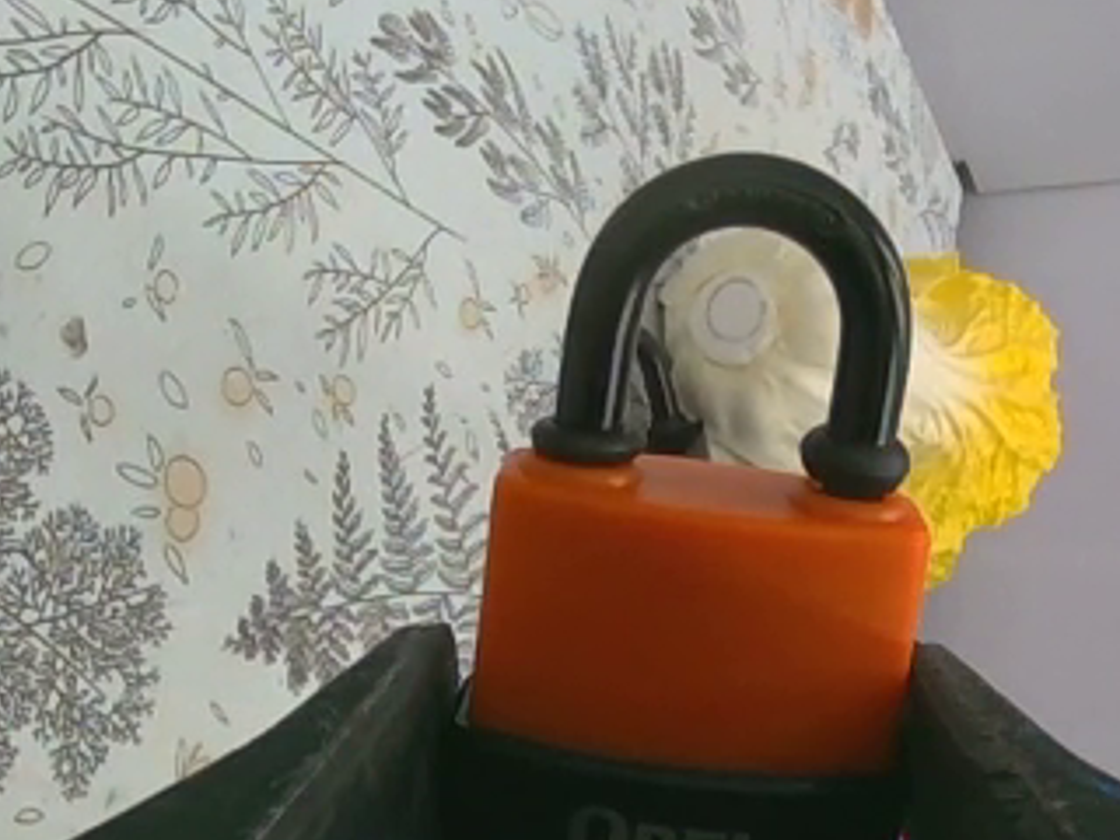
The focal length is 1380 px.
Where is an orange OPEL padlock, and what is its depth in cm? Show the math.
Pixel: (694, 652)
Endpoints: (490, 512), (925, 559)
Size in pixels = sqrt((925 - 490)^2 + (559 - 512)^2) = 438 px
True size ≈ 4.0 cm
Distance from the camera = focal length * true size / size in pixels = 1380 * 4.0 / 438 = 12.6 cm
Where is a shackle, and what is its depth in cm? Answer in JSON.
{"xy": [733, 190], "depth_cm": 12.1}
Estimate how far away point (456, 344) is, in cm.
34.9
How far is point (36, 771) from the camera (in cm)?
23.6
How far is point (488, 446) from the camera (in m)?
0.366
